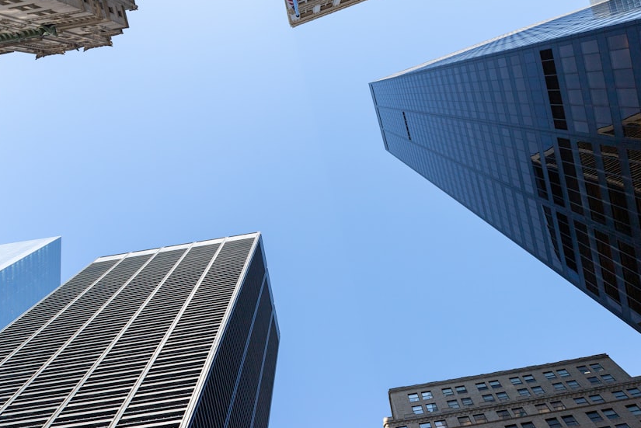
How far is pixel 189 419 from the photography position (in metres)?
75.2

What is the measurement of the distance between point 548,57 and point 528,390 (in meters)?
48.3

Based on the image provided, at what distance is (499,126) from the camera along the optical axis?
63503mm

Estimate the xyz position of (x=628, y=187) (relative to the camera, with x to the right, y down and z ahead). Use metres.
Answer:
(26.32, -2.29, 38.95)

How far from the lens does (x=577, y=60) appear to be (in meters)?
39.5

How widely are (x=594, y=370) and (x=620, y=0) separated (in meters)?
53.4

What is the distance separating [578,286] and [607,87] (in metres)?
28.0

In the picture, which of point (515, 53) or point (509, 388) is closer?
point (515, 53)

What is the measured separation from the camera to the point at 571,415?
57.4 meters

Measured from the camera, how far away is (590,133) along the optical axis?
4185cm

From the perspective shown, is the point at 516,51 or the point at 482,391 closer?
the point at 516,51

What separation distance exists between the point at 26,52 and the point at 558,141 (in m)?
78.4

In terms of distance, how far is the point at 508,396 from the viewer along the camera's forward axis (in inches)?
2649

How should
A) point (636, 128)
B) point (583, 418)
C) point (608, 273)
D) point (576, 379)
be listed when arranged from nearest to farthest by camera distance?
point (636, 128) < point (608, 273) < point (583, 418) < point (576, 379)

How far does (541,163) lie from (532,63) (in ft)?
40.7

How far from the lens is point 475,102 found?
69831mm

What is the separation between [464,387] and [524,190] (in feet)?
106

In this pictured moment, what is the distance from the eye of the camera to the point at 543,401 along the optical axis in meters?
61.9

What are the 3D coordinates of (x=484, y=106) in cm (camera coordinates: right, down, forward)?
(2399, -1586, 6638)

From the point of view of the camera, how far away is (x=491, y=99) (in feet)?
206

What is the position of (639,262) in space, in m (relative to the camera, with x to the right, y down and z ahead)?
(28.53, 4.26, 41.03)

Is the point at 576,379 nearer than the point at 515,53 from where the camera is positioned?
No

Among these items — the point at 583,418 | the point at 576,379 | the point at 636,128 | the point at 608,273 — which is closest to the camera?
the point at 636,128
